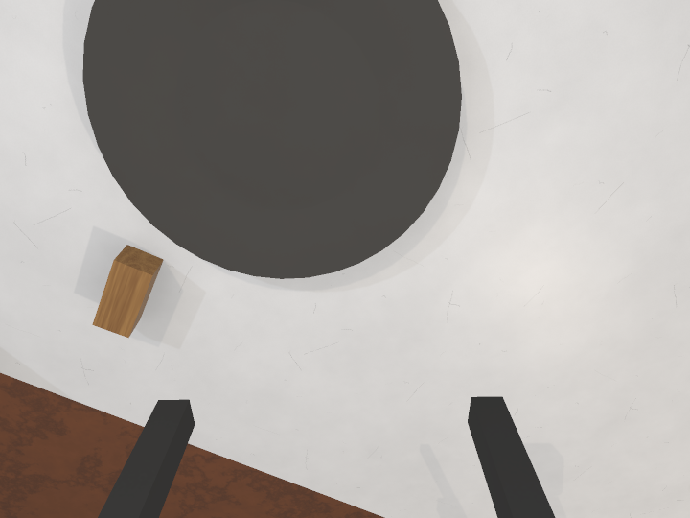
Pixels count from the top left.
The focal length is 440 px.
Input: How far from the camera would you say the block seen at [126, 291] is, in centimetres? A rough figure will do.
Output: Around 35 cm.
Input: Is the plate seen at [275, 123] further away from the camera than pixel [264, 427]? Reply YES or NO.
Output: NO.
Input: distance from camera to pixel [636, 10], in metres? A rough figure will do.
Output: Around 0.28 m.
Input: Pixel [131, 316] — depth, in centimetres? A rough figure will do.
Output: Around 36 cm.
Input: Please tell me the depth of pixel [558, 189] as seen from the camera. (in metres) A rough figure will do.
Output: Around 0.34 m.
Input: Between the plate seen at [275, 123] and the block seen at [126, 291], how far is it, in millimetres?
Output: Around 177 mm.
